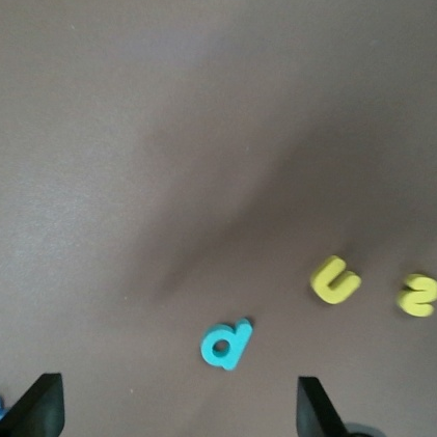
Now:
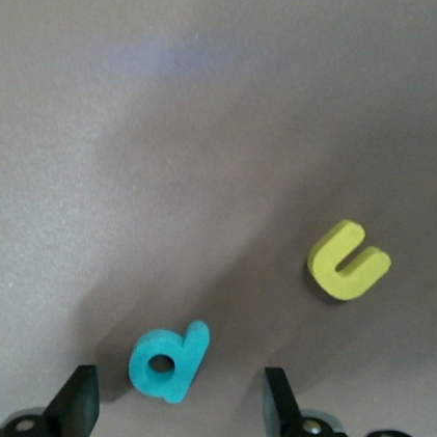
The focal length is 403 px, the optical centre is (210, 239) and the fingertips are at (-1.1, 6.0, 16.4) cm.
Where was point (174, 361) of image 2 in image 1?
[230, 343]
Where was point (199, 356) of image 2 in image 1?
[245, 340]
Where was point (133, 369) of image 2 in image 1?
[204, 348]
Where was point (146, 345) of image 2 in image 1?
[213, 333]
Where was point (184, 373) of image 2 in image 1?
[236, 351]
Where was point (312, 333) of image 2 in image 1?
[314, 325]
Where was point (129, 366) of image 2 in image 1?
[201, 347]
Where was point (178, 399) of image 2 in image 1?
[231, 367]
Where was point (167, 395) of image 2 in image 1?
[225, 365]
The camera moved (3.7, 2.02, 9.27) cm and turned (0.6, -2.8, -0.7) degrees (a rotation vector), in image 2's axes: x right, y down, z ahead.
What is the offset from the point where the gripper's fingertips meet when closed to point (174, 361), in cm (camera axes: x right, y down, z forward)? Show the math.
Same point in image 1: (230, 343)
Lens distortion: small
Corrected for the turn = (230, 343) rotated by (-0.6, 2.8, 0.7) degrees = (249, 348)
Shift in x = 249 − 174 = 75 px
Pixels from centre = 249 − 210 = 39 px
Depth = (focal length × move right − pixels from centre × move ahead) ÷ shift = (403 × 3.7 − 39 × 9.27) ÷ 75 = (1491.1 − 361.53) ÷ 75 = 1129.57 ÷ 75 = 15.1 cm
Right of the camera = (x − centre x) × depth ÷ focal length = (174 − 210) × 15.1 ÷ 403 = -1.3 cm
Down from the camera = (y − centre y) × depth ÷ focal length = (361 − 239) × 15.1 ÷ 403 = 4.6 cm
From the fingertips = (right, down, depth) − fingertips = (-1.3, 4.6, 15.1) − (-1.1, 6.0, 16.4) = (-0.2, -1.4, -1.3) cm
Is that point where the fingertips would close? maybe
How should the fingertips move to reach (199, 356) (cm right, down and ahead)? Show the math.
Same point in image 1: (245, 340)
Lens distortion: small
Corrected for the turn = (245, 340) rotated by (-0.6, 2.8, 0.7) degrees = (264, 346)
Shift in x = 264 − 199 = 65 px
Pixels from centre = 264 − 210 = 54 px
Depth = (focal length × move right − pixels from centre × move ahead) ÷ shift = (403 × 3.7 − 54 × 9.27) ÷ 65 = (1491.1 − 500.58) ÷ 65 = 990.52 ÷ 65 = 15.2 cm
Right of the camera = (x − centre x) × depth ÷ focal length = (199 − 210) × 15.2 ÷ 403 = -0.4 cm
Down from the camera = (y − centre y) × depth ÷ focal length = (356 − 239) × 15.2 ÷ 403 = 4.4 cm
From the fingertips = (right, down, depth) − fingertips = (-0.4, 4.4, 15.2) − (-1.1, 6.0, 16.4) = (0.7, -1.6, -1.2) cm
Is that point where the fingertips would close? maybe
